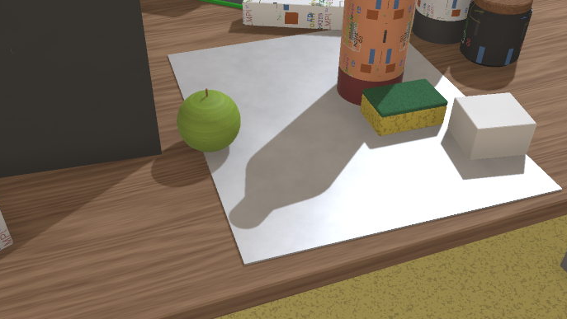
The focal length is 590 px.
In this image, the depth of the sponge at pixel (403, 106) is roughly 29.0 inches.
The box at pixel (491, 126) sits 27.1 inches from the camera.
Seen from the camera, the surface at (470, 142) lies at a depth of 27.7 inches.
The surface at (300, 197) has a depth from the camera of 25.9 inches.
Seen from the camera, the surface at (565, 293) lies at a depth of 67.1 inches.
